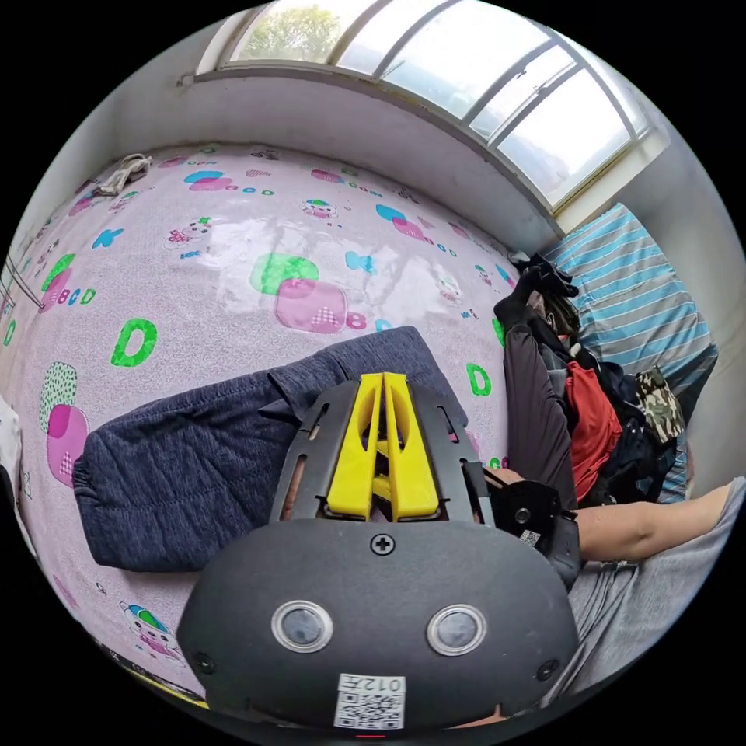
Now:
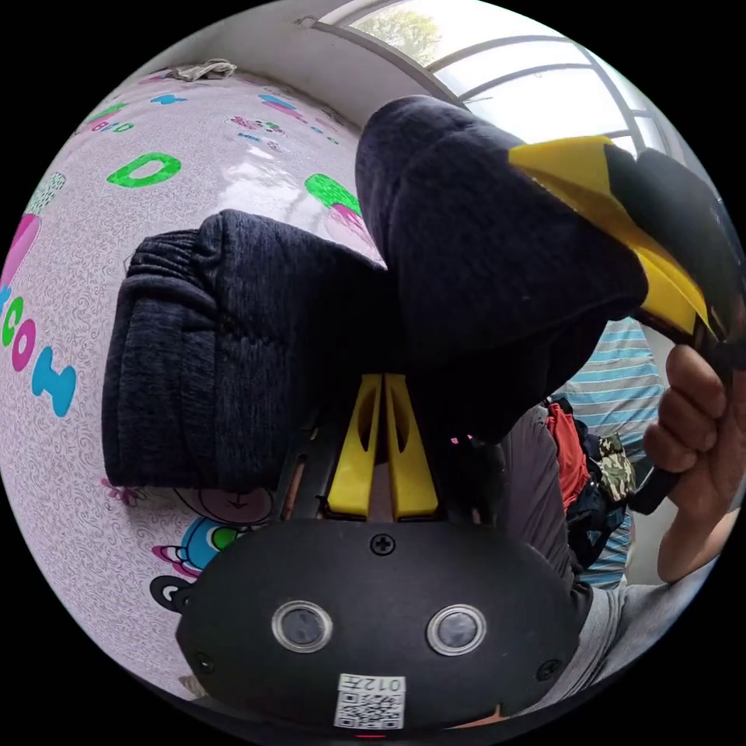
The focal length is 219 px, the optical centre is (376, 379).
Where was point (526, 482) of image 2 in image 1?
[533, 465]
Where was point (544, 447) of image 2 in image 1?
[552, 423]
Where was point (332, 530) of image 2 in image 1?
on the gripper
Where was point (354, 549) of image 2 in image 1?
on the gripper
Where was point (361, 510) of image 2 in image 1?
on the gripper
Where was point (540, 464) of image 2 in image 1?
[547, 445]
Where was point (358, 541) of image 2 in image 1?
on the gripper
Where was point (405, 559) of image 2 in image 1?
on the gripper
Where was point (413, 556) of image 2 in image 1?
on the gripper
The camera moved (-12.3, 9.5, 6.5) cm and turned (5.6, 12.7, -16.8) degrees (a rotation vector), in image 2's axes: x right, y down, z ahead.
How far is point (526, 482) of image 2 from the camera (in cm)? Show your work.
Match in image 1: (533, 465)
Lens distortion: too large to triangulate
Estimated depth ≈ 34.6 cm
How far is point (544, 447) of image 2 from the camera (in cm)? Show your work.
Match in image 1: (552, 423)
Lens distortion: too large to triangulate
Estimated depth ≈ 39.3 cm
